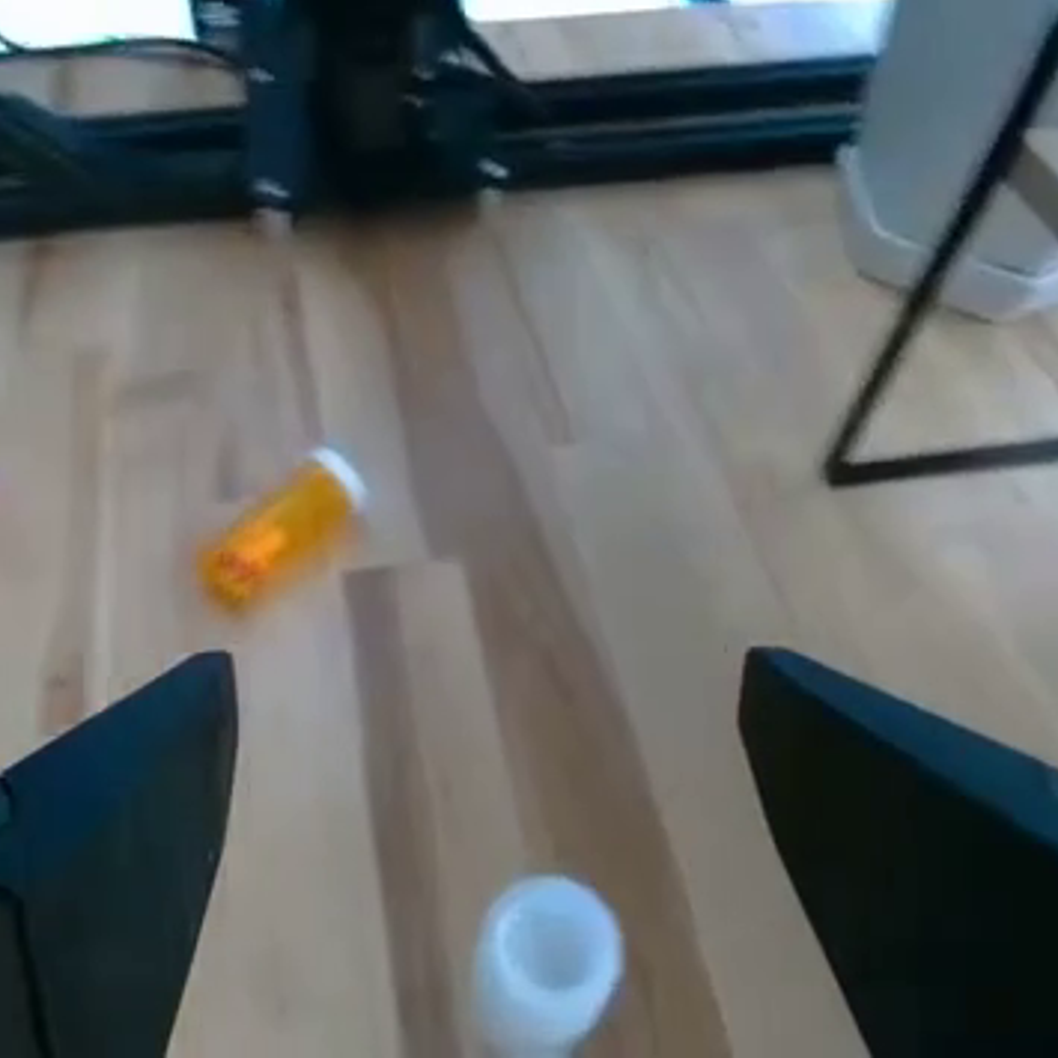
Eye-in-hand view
Two claims: the orange bottle at x=296, y=520 is to the left of the white bottle at x=549, y=958, or the orange bottle at x=296, y=520 is to the right of the white bottle at x=549, y=958, from the camera's view. Which direction appears in the true claim: left or right?
Left
In a depth map from this camera where larger values mean farther, would the white bottle at x=549, y=958 have a smaller value than the orange bottle at x=296, y=520?
Yes
Would a student be correct in claiming the camera is closer to the white bottle at x=549, y=958 than to the orange bottle at x=296, y=520?
Yes
For the shortest reach from an image edge to the orange bottle at x=296, y=520, should the arm enter from the right or left edge?
Left
A caption banner slides in from one edge of the photo. From which edge, top or bottom, must it come to cover the orange bottle at x=296, y=520 before the white bottle at x=549, y=958?
Top
If the image is revealed gradually from the bottom up, which of the orange bottle at x=296, y=520 or the white bottle at x=549, y=958 appears last?
The orange bottle
